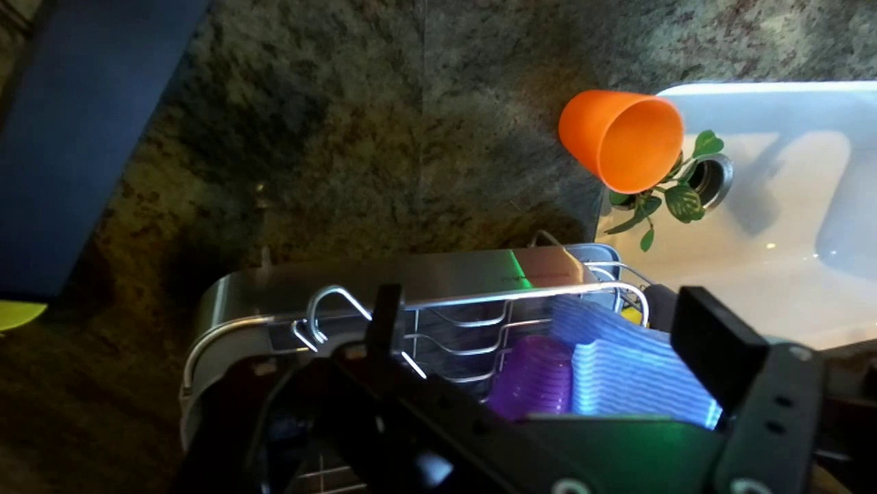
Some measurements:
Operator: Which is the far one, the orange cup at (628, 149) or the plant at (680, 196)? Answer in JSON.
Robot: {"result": "plant"}
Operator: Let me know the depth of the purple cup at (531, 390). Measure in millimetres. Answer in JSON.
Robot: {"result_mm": 443}
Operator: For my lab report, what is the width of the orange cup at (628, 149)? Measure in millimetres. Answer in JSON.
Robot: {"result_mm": 96}
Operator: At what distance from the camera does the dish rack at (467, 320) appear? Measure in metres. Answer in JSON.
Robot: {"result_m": 0.45}
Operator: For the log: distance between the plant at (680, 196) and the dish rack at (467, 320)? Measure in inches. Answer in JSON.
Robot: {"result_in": 14}
